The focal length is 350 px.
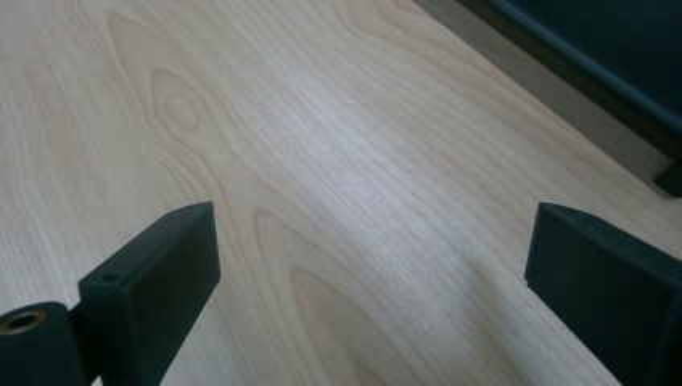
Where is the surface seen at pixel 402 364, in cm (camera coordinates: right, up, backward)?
(2.4, -6.5, -13.3)

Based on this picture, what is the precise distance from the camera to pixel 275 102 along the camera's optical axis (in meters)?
0.188

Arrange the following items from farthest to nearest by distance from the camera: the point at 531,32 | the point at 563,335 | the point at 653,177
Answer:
the point at 531,32 > the point at 653,177 > the point at 563,335

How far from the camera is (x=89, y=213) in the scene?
17.2 centimetres

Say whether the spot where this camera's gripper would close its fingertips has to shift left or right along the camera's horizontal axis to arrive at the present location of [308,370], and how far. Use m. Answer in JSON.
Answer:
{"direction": "left", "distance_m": 0.021}

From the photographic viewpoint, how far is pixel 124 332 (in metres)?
0.059

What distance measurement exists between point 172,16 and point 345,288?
0.205m

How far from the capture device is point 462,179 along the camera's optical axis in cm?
16.0

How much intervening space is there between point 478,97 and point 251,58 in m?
0.128

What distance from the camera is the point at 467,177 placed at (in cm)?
16.0

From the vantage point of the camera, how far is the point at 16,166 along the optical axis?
188 mm

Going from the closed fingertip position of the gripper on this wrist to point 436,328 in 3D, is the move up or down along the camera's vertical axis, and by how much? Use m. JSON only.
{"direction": "down", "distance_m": 0.047}

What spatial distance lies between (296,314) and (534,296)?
0.313 ft

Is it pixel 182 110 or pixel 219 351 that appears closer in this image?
pixel 219 351

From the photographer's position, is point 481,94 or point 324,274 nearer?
point 324,274

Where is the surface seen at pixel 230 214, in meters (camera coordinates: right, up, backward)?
(-0.052, -0.010, -0.165)

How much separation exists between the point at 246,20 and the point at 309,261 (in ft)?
0.517

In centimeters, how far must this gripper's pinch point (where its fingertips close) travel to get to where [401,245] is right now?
4.5

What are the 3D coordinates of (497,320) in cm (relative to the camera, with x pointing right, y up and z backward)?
(6.1, -5.0, -13.5)

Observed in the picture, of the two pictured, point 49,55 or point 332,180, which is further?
point 49,55

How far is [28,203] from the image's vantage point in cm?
17.7

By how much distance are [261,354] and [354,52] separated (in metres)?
0.159

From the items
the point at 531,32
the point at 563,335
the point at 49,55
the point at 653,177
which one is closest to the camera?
the point at 563,335

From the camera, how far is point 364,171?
0.167 meters

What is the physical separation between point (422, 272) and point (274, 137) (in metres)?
0.098

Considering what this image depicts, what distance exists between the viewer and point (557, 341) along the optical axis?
13.0cm

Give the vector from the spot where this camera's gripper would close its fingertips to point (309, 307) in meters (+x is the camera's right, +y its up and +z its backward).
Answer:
(-0.022, -0.041, -0.032)
